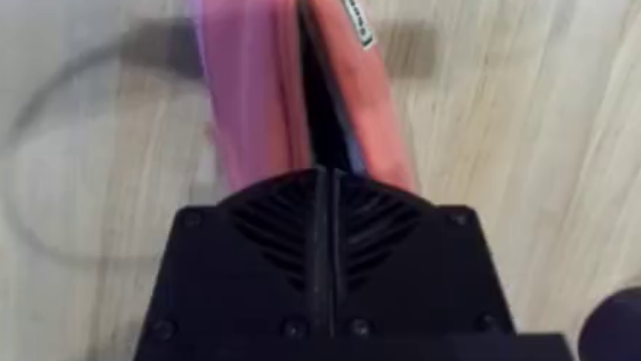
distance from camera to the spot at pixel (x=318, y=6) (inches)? Somewhere near 7.8 in.
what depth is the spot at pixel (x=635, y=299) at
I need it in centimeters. It's 34.9 cm away.
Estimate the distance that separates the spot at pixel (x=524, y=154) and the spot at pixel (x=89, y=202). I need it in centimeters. About 25.0 cm.
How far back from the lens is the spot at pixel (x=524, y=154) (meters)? Its depth is about 0.318 m.
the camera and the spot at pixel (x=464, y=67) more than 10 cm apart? yes
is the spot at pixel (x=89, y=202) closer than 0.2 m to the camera no
